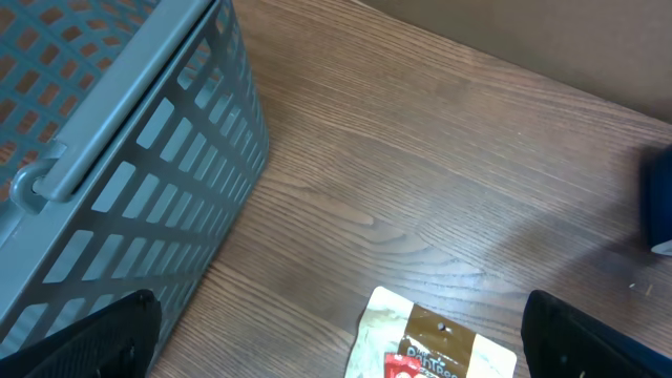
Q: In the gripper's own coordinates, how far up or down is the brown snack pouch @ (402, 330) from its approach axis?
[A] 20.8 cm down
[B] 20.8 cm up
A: A
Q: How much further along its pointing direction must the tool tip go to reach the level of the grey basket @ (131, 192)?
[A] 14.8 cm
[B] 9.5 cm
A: B
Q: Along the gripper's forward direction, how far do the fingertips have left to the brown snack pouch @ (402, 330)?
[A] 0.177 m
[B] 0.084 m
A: A
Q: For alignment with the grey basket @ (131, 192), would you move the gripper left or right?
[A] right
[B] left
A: B
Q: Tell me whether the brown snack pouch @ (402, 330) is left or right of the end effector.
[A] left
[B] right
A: B
